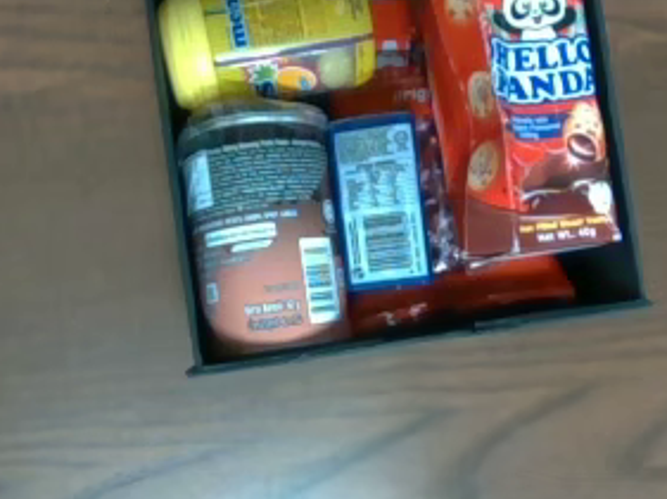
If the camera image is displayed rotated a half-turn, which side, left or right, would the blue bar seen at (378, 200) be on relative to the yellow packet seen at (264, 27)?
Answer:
left
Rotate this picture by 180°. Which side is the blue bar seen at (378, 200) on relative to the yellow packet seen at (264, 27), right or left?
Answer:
left
